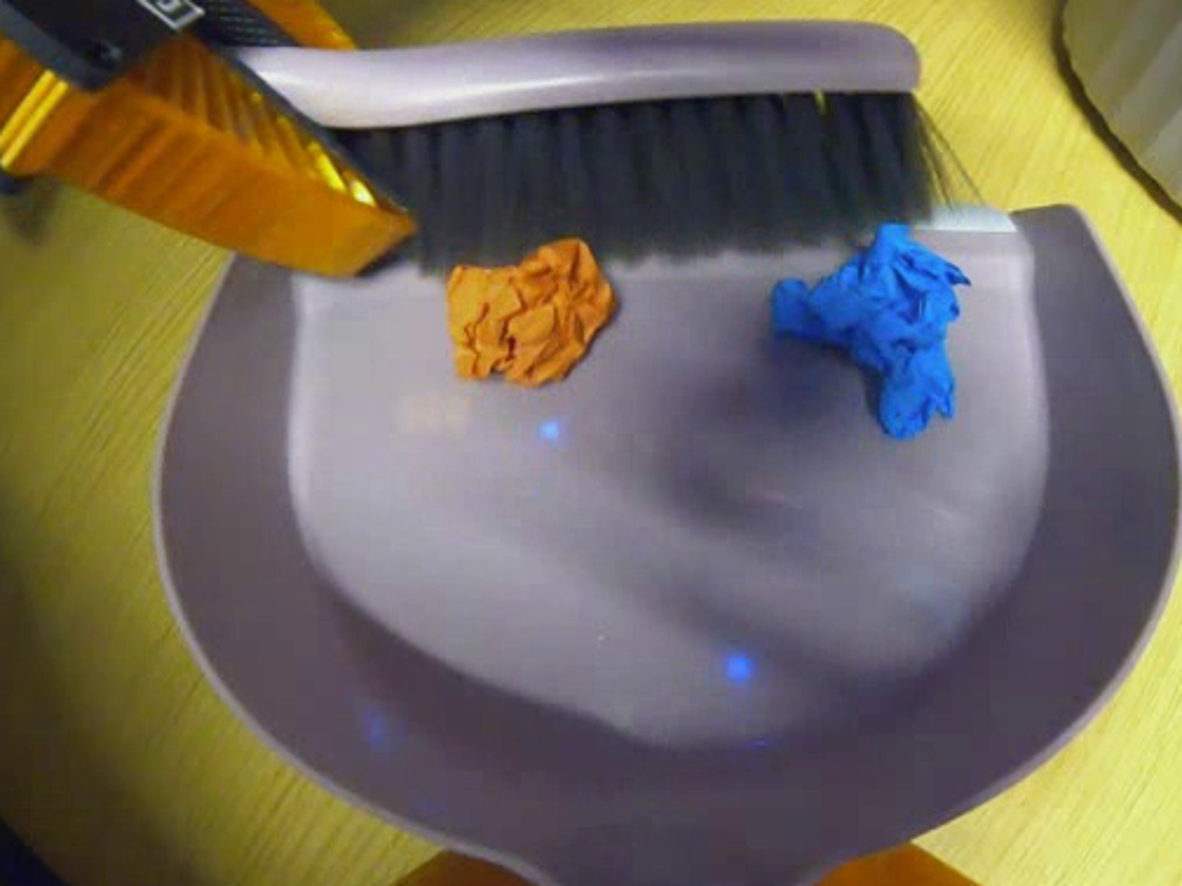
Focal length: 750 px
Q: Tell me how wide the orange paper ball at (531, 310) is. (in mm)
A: 41 mm
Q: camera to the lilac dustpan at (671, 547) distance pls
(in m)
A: 0.169 m
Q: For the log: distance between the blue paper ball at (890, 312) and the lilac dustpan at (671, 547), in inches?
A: 3.1 in
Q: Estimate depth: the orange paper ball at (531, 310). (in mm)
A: 172 mm
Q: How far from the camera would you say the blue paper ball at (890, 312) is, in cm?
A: 16.7 cm
